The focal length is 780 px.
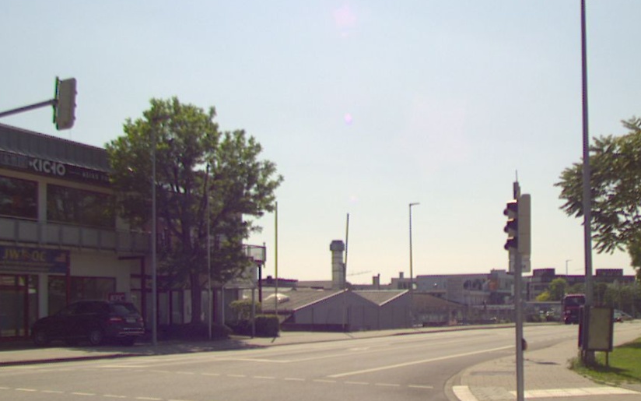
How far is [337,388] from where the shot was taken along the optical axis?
13.7 metres

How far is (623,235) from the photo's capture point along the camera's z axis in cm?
2991

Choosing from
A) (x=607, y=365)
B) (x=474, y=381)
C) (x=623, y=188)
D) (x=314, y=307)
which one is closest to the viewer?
(x=474, y=381)

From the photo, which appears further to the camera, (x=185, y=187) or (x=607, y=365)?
(x=185, y=187)

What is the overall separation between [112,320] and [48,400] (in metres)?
18.3

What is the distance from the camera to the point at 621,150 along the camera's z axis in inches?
1153

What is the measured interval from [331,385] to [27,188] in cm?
2740

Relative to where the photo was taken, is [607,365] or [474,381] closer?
[474,381]

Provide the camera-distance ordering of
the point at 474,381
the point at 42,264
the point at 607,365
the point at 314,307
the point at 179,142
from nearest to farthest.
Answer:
the point at 474,381 → the point at 607,365 → the point at 42,264 → the point at 179,142 → the point at 314,307

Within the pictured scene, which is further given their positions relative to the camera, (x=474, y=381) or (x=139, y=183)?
(x=139, y=183)

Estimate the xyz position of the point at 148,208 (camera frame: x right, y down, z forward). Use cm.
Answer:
(-758, 38, 3497)

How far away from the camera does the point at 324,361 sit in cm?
2064

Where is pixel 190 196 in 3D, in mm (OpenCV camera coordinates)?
(-6117, -121, 37120)

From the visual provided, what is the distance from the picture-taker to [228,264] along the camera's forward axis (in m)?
35.9

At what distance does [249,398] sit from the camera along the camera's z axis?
1225 centimetres

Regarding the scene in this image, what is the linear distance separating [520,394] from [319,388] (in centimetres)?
354

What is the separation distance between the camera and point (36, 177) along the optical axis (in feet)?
114

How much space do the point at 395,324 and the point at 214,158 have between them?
70.6 ft

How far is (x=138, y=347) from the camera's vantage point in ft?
103

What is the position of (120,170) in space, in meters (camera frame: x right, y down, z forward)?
(-9.03, -1.25, 35.79)

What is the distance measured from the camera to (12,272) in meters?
32.9

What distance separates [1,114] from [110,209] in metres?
18.7

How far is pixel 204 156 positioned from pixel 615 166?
20.4 metres
